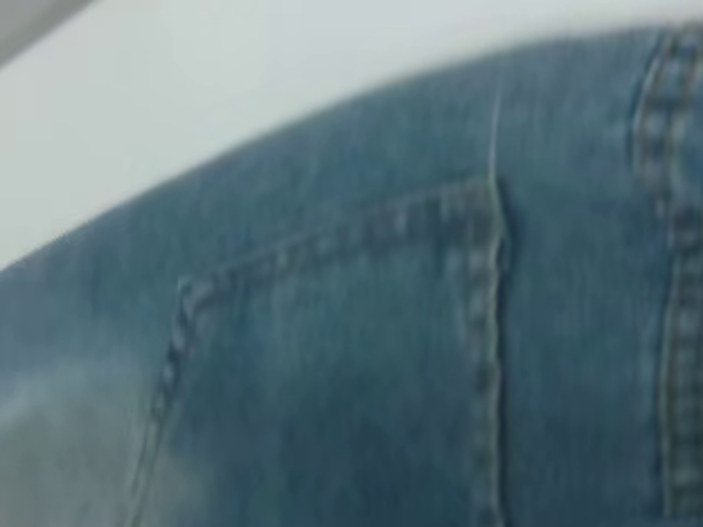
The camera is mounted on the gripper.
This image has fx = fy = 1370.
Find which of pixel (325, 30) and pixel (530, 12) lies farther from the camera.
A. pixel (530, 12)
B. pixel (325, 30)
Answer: B
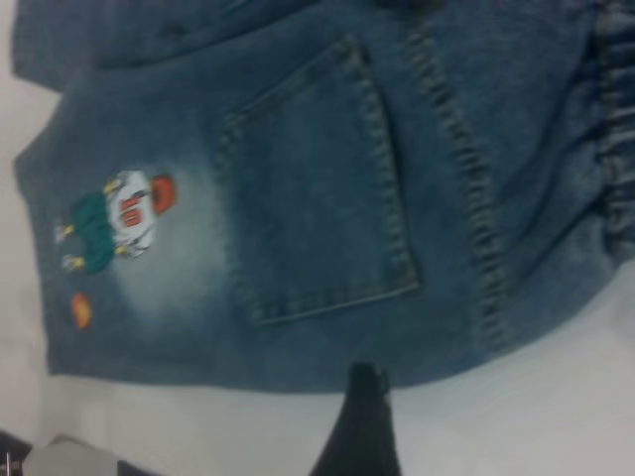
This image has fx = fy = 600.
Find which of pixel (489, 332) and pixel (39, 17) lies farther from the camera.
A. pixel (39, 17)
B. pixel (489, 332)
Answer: A
